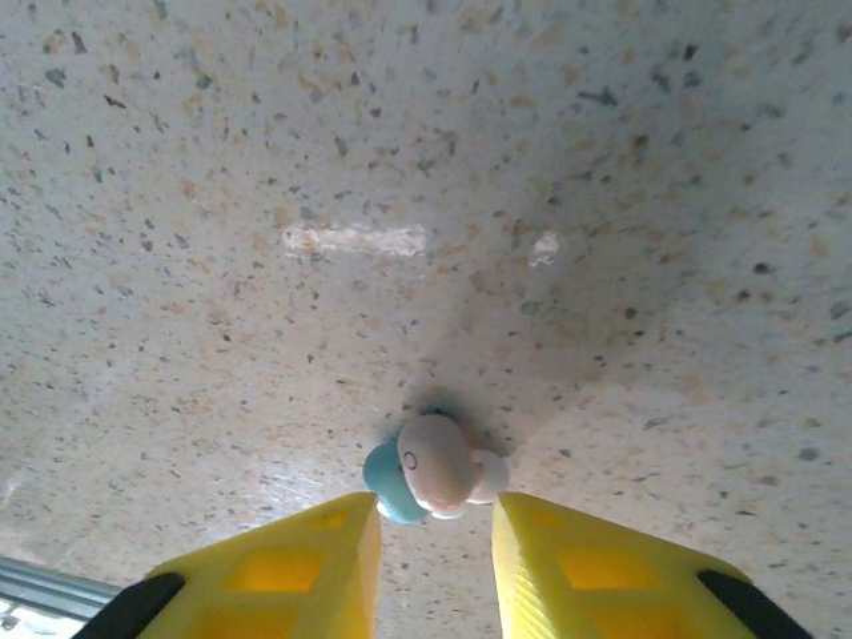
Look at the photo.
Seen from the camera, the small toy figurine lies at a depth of 108 mm.
